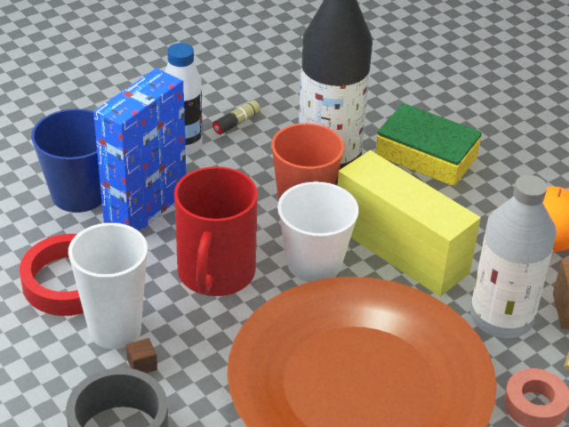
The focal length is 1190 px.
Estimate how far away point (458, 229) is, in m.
1.230
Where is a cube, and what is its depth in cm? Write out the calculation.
Pixel: (141, 356)
Edge pixels: (127, 361), (155, 353)
Apparent span = sqrt((155 - 127)**2 + (361 - 353)**2) = 29 px
Real span ~ 2.8 cm
Distance from the camera = focal length * real span / apparent span = 1190 * 2.8 / 29 = 114.9 cm
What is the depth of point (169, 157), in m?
1.316
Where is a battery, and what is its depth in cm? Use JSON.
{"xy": [236, 116], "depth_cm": 146.7}
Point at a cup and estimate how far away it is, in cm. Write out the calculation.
Pixel: (111, 293)
Edge pixels: (101, 346), (109, 224)
Apparent span = sqrt((109 - 101)**2 + (346 - 224)**2) = 122 px
Real span ~ 12.6 cm
Distance from the camera = focal length * real span / apparent span = 1190 * 12.6 / 122 = 122.9 cm
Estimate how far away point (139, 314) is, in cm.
118.7
